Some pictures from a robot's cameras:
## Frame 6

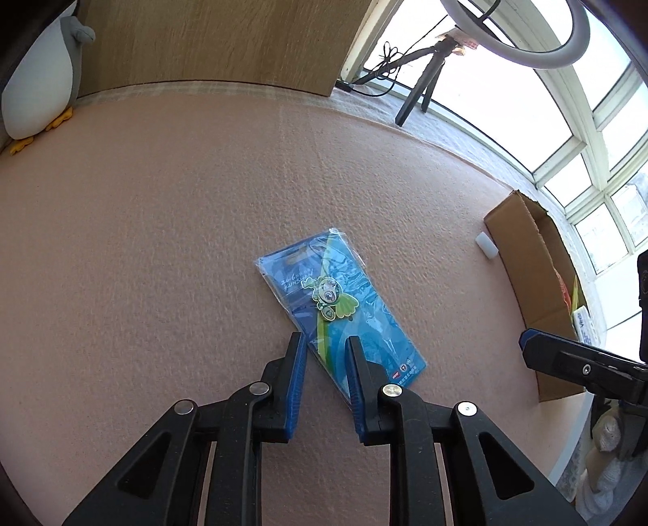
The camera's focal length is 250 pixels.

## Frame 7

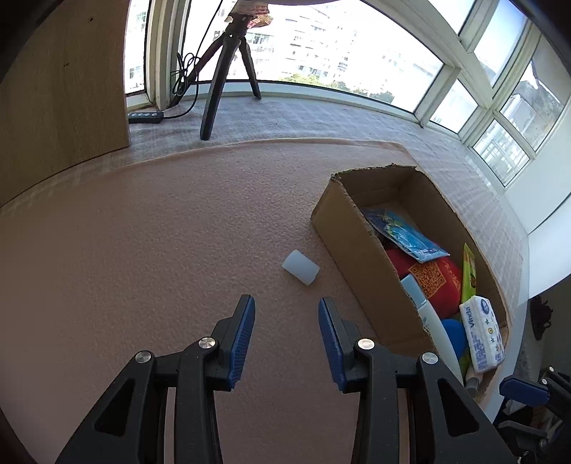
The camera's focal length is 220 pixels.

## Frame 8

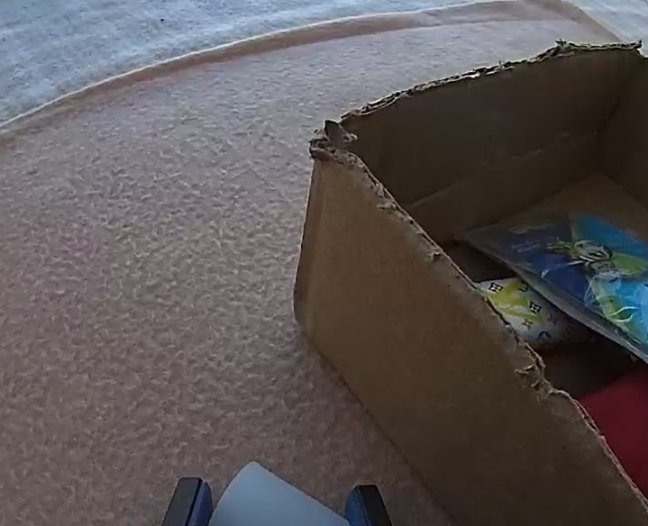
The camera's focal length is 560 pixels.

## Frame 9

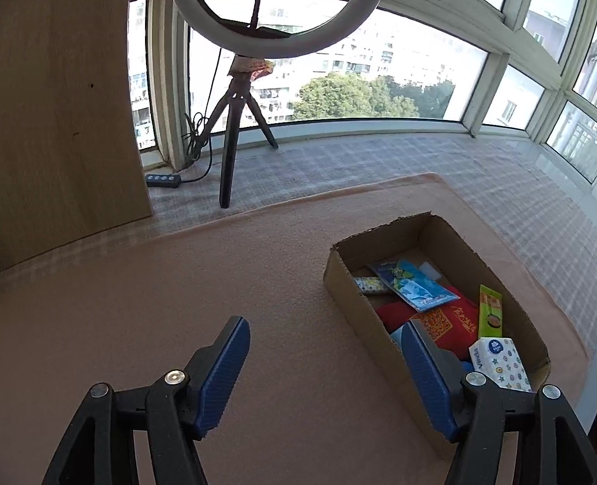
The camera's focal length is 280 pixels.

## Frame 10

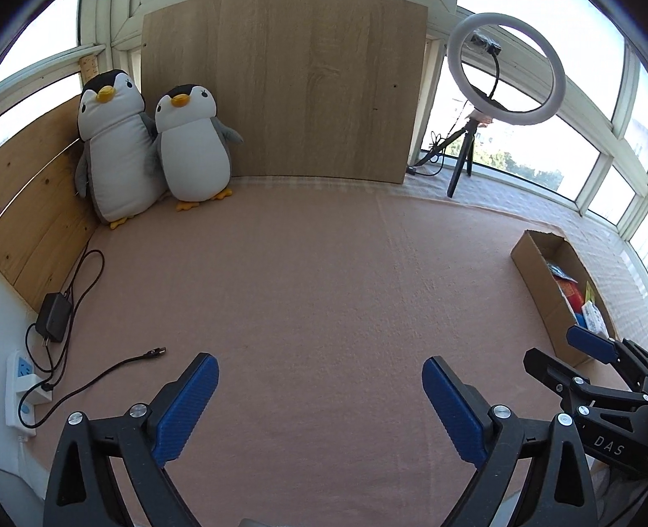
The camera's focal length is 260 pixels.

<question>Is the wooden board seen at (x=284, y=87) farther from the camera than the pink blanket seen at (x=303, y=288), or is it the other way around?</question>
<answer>the wooden board</answer>
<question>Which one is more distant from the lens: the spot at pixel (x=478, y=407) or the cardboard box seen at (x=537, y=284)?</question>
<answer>the cardboard box seen at (x=537, y=284)</answer>
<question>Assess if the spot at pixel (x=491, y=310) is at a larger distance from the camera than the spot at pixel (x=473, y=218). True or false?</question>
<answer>false</answer>
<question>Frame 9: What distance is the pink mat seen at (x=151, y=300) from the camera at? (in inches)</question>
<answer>11.5 inches</answer>
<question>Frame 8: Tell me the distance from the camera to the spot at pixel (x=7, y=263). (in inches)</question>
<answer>6.2 inches</answer>
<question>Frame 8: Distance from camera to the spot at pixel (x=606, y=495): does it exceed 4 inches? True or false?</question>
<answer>false</answer>
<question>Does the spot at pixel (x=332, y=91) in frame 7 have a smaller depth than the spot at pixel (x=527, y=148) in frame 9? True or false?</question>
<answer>true</answer>
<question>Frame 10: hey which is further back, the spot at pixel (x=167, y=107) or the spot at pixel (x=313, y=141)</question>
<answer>the spot at pixel (x=313, y=141)</answer>
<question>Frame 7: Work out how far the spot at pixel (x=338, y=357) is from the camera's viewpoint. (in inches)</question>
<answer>2.9 inches</answer>
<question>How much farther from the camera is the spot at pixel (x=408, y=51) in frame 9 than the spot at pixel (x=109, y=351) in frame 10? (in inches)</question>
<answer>12.3 inches</answer>
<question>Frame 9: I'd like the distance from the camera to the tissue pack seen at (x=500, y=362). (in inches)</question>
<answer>7.5 inches</answer>
